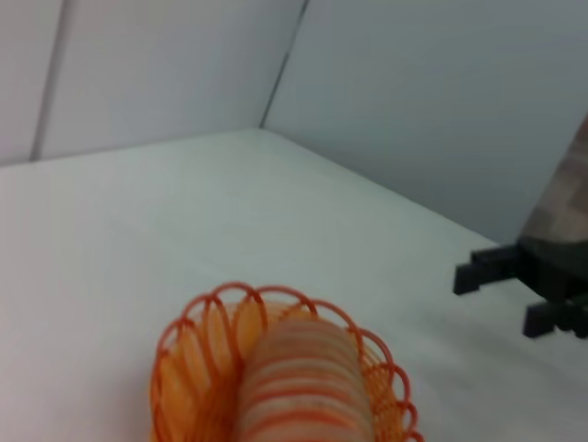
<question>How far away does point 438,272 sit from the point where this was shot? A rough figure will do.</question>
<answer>67 centimeters</answer>
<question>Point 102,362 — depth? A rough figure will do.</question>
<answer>38 centimeters</answer>
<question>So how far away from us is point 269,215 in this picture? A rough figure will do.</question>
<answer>65 centimeters</answer>
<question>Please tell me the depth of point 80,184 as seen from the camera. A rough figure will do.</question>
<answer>56 centimeters</answer>
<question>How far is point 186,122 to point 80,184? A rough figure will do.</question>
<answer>20 centimeters</answer>
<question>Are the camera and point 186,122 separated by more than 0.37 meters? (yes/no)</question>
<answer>yes</answer>
